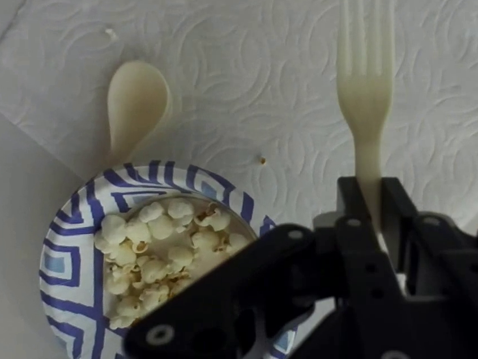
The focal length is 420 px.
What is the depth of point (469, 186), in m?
0.228
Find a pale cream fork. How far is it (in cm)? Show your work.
Location: (366, 92)
Edges: (341, 111), (389, 111)
Apparent size = 389 − 341 = 48 px
Actual size ≈ 2.0 cm
Depth = focal length × actual size ÷ apparent size = 420 × 2.0 ÷ 48 = 17.5 cm
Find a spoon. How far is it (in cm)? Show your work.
Location: (137, 97)
Edges: (107, 113), (166, 112)
Apparent size = √((166 − 107)² + (113 − 112)²) = 59 px
Actual size ≈ 3.5 cm
Depth = focal length × actual size ÷ apparent size = 420 × 3.5 ÷ 59 = 24.9 cm
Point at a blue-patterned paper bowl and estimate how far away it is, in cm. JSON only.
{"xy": [58, 263], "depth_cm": 23.3}
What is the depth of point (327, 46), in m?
0.227
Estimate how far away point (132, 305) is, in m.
0.255
